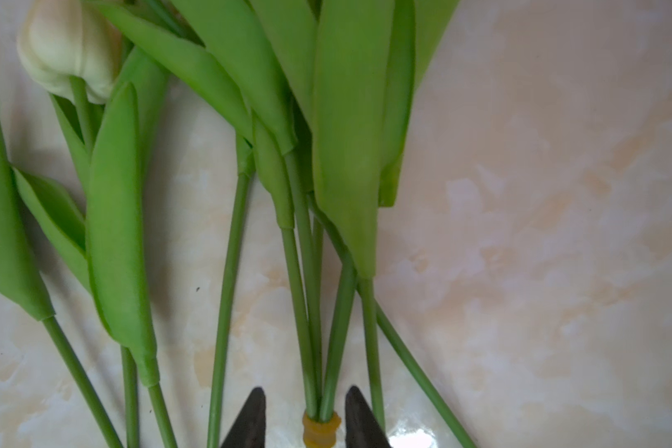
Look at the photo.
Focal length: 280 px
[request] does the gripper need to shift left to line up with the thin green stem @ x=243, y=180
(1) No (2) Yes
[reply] 2
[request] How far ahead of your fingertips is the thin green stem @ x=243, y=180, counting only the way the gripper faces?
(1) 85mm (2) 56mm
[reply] 2
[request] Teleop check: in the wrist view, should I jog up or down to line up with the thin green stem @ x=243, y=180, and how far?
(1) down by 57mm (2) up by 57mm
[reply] 2
